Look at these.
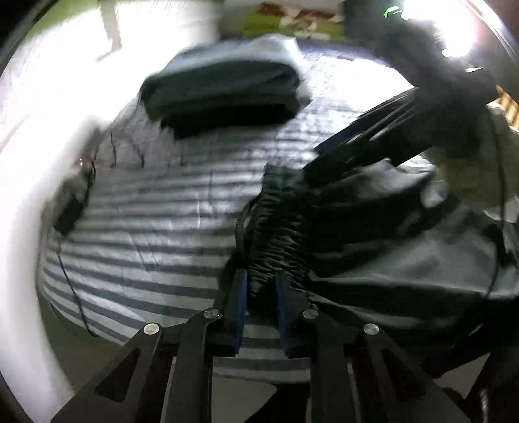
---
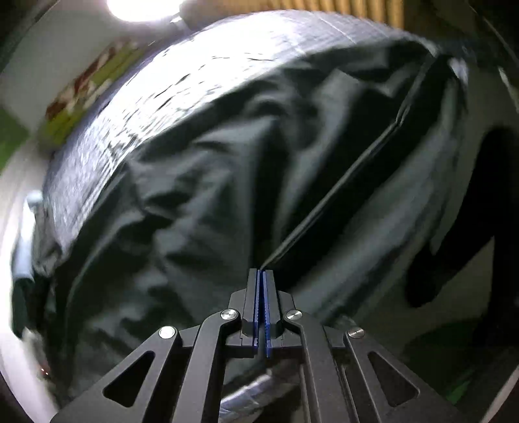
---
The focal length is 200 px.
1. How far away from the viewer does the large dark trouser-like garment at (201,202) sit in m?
0.151
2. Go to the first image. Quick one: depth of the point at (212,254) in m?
0.196
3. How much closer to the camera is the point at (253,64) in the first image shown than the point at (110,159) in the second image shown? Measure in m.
0.036
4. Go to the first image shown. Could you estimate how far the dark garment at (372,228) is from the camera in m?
0.175
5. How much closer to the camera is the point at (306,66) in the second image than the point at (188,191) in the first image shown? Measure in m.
0.069
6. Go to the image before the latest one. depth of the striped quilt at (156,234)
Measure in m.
0.213
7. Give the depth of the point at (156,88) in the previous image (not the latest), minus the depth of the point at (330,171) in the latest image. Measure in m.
0.091
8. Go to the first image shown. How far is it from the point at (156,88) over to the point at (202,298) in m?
0.291
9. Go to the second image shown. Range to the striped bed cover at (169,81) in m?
0.284
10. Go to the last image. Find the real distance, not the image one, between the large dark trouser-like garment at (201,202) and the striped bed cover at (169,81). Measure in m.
0.309
